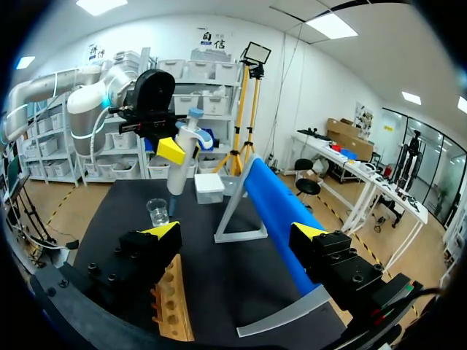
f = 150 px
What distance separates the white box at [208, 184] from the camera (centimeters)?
59.1 centimeters
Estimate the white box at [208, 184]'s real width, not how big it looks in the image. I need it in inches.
4.2 inches
